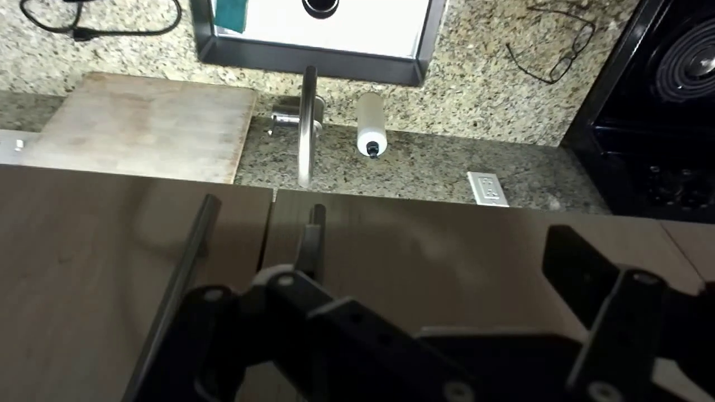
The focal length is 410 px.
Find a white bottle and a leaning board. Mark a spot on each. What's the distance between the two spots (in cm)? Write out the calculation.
White bottle: pixel (371, 125), depth ≈ 87.0 cm
Leaning board: pixel (150, 129), depth ≈ 83.3 cm
Gap in the image plane ≈ 45.1 cm
Depth gap = 87.0 - 83.3 = 3.7 cm
Distance = sqrt(gap in the image plane^2 + depth gap^2) = sqrt(45.1^2 + 3.7^2) = 45.3 cm
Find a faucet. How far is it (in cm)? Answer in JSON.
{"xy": [307, 129], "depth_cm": 64.9}
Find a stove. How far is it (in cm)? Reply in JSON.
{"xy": [659, 111], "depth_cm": 95.6}
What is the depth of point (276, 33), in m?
1.036
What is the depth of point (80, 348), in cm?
26.2
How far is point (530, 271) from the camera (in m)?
0.366
